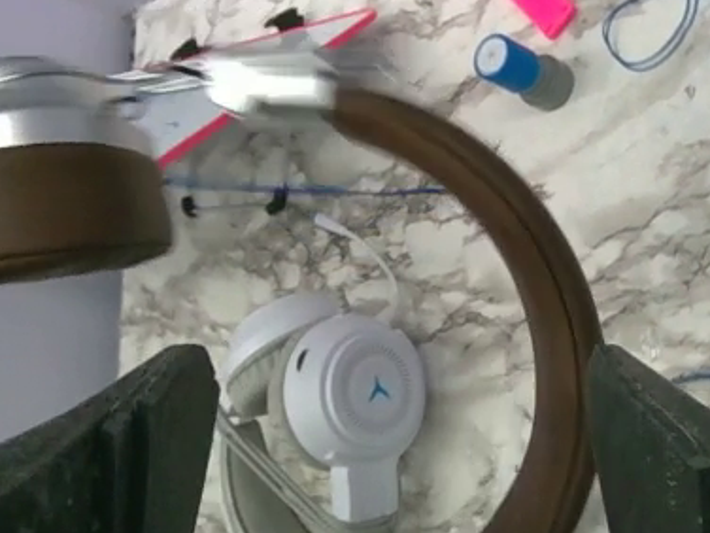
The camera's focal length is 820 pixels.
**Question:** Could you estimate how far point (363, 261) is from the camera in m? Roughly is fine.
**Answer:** About 0.62 metres from the camera.

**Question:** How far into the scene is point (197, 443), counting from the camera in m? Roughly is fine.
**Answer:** It's roughly 0.14 metres from the lens.

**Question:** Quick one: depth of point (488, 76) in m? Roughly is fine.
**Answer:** Roughly 0.47 metres.

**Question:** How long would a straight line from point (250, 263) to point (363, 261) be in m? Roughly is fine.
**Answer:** Straight line: 0.15 metres.

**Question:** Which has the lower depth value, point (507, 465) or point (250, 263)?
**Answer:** Should be point (507, 465).

